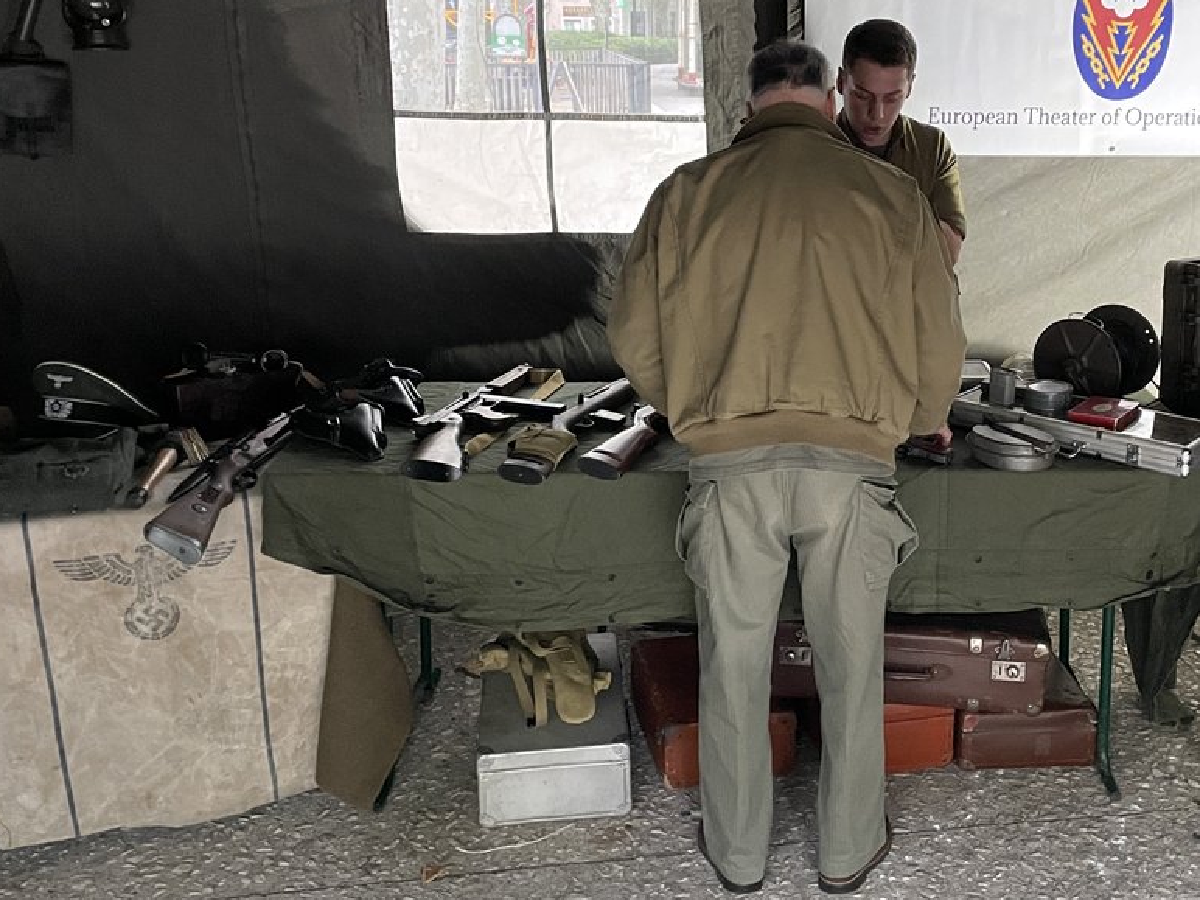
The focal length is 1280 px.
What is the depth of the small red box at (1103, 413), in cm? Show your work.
Endpoints: (1066, 412), (1139, 415)
Real size ≈ 15.3 cm
Size in the image = √((1139 − 1066)² + (415 − 412)²) = 73 px
Depth = focal length × real size ÷ size in the image = 1280 × 15.3 ÷ 73 = 268.3 cm
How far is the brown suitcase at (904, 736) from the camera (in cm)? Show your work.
Endpoints: (800, 729), (956, 734)
Real size ≈ 34.5 cm
Size in the image = √((956 − 800)² + (734 − 729)²) = 156 px
Depth = focal length × real size ÷ size in the image = 1280 × 34.5 ÷ 156 = 283.1 cm
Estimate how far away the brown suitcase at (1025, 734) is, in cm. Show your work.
Endpoints: (956, 718), (1096, 718)
Real size ≈ 31.2 cm
Size in the image = 1096 − 956 = 140 px
Depth = focal length × real size ÷ size in the image = 1280 × 31.2 ÷ 140 = 285.3 cm
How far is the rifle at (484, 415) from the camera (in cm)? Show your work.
Endpoints: (405, 469), (565, 380)
Real size ≈ 40.4 cm
Size in the image = √((565 − 405)² + (469 − 380)²) = 183 px
Depth = focal length × real size ÷ size in the image = 1280 × 40.4 ÷ 183 = 282.6 cm
